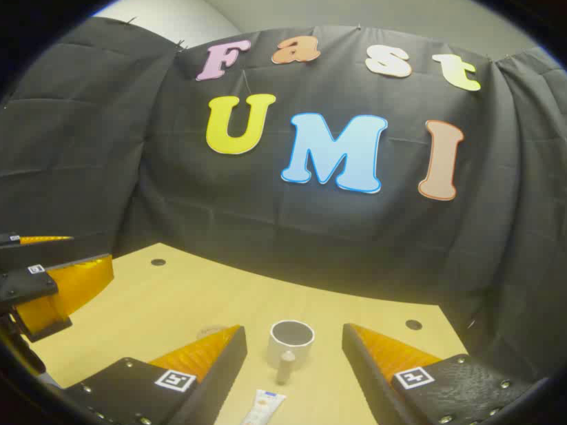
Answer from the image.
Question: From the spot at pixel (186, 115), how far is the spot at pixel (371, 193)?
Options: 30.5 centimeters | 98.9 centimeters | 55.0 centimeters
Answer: 98.9 centimeters

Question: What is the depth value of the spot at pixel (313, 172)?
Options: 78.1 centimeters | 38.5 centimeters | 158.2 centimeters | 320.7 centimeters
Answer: 78.1 centimeters

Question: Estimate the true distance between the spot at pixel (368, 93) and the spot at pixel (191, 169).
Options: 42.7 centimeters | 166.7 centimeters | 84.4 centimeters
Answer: 84.4 centimeters

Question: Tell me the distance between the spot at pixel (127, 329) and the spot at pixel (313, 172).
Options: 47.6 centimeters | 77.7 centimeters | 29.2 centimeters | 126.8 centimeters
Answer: 77.7 centimeters

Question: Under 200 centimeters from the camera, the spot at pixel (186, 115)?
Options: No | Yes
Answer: Yes

